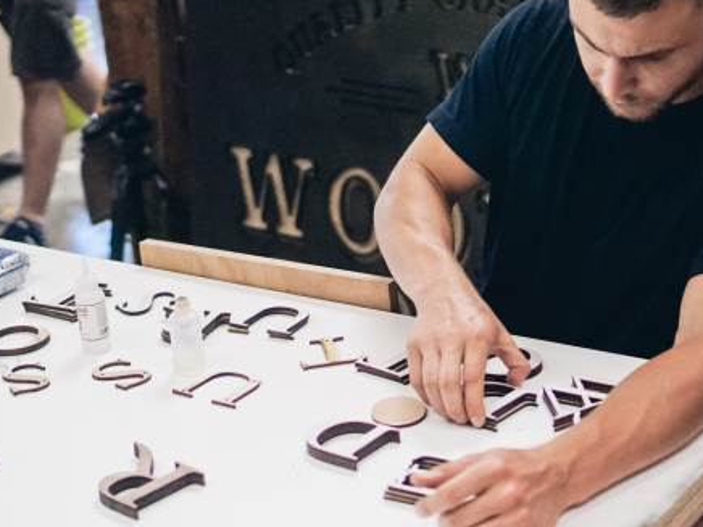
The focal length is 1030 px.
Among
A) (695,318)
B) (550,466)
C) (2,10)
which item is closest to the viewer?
(550,466)

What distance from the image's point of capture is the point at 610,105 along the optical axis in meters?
1.37

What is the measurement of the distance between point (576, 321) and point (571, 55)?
16.4 inches

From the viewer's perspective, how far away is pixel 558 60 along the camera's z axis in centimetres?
158

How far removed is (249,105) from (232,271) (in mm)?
1202

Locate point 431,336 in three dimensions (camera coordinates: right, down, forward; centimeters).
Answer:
(10, 9, 131)

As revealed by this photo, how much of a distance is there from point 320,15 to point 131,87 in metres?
0.77

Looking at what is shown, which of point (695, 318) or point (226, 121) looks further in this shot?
point (226, 121)

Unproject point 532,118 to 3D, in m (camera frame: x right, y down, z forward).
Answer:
(0.29, -0.23, 1.61)

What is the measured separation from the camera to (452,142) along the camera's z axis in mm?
1690

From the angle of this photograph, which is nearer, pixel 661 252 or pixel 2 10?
pixel 661 252

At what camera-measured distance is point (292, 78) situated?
270 cm

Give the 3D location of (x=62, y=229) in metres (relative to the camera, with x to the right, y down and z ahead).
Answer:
(-0.99, -0.12, 3.56)

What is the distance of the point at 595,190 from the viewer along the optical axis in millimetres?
1563

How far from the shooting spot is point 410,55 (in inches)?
97.4

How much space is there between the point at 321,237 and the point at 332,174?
19 cm

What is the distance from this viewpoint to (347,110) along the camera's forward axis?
263 cm

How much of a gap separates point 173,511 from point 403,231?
64cm

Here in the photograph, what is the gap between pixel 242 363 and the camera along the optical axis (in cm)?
145

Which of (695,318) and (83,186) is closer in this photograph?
(695,318)

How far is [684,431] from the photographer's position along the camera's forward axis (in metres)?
1.15

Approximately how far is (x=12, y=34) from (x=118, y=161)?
573 mm

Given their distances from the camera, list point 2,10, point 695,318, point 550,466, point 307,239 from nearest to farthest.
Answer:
point 550,466, point 695,318, point 307,239, point 2,10
